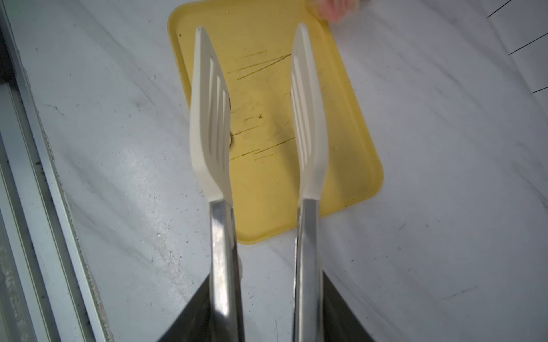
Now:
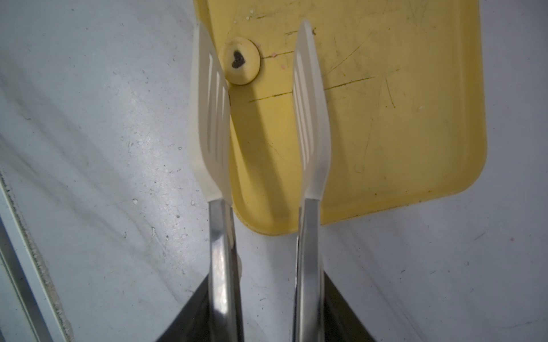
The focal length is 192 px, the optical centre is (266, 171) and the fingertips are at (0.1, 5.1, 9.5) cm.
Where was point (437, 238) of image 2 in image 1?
[370, 232]
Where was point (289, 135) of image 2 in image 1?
[255, 177]
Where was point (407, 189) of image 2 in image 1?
[338, 200]
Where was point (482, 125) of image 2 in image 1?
[373, 153]
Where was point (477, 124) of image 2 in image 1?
[371, 152]
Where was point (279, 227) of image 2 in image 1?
[254, 237]
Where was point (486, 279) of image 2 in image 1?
[417, 258]
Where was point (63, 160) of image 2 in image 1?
[113, 214]
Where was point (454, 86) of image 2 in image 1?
[353, 131]
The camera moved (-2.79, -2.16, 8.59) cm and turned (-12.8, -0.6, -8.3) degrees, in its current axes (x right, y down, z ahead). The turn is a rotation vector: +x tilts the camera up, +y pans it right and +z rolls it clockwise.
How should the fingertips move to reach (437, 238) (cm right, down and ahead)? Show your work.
Match in image 1: (370, 232)
Lens distortion: small
With the camera's turn undone = (370, 232) rotated by (12.8, 0.6, 8.3) degrees = (361, 201)
Disparity in x = 361 − 437 = -76 px
Pixels from centre = 361 − 266 = 95 px
Depth = (focal length × move right − pixels from centre × move ahead) ÷ disparity = (192 × (-2.79) − 95 × 8.59) ÷ (-76) = (-535.68 − 816.05) ÷ (-76) = -1351.73 ÷ (-76) = 17.8 cm
Right of the camera ≈ 16.0 cm
Down from the camera ≈ 5.9 cm
From the fingertips = (right, down, depth) − fingertips = (16.0, 5.9, 17.8) − (0.1, 5.1, 9.5) = (15.9, 0.8, 8.3) cm
If I closed now, would that point be between the fingertips? no
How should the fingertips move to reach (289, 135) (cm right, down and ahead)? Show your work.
Match in image 1: (255, 177)
Lens distortion: small
With the camera's turn undone = (255, 177) rotated by (12.8, 0.6, 8.3) degrees = (259, 132)
Disparity in x = 259 − 289 = -30 px
Pixels from centre = 259 − 266 = -7 px
Depth = (focal length × move right − pixels from centre × move ahead) ÷ disparity = (192 × (-2.79) − (-7) × 8.59) ÷ (-30) = (-535.68 − (-60.13)) ÷ (-30) = -475.55 ÷ (-30) = 15.9 cm
Right of the camera ≈ 1.9 cm
Down from the camera ≈ -2.7 cm
From the fingertips = (right, down, depth) − fingertips = (1.9, -2.7, 15.9) − (0.1, 5.1, 9.5) = (1.8, -7.8, 6.4) cm
If I closed now, would that point be between the fingertips? no
